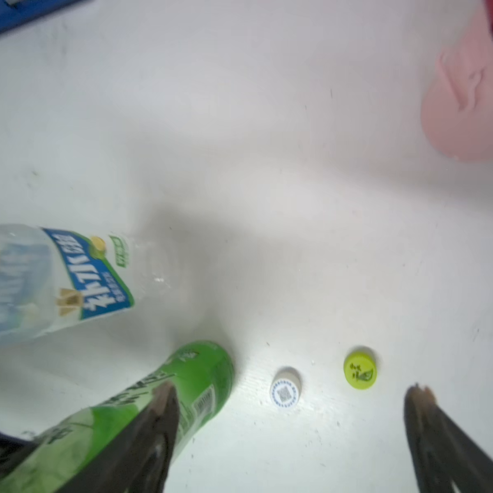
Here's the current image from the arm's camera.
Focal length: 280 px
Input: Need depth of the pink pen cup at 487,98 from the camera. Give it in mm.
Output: 186 millimetres
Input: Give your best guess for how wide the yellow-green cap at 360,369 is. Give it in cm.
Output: 3.0 centimetres
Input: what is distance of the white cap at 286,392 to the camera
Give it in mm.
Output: 269 millimetres
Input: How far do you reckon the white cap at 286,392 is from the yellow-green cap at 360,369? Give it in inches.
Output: 2.9 inches
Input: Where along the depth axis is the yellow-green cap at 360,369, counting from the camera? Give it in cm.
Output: 25.8 centimetres
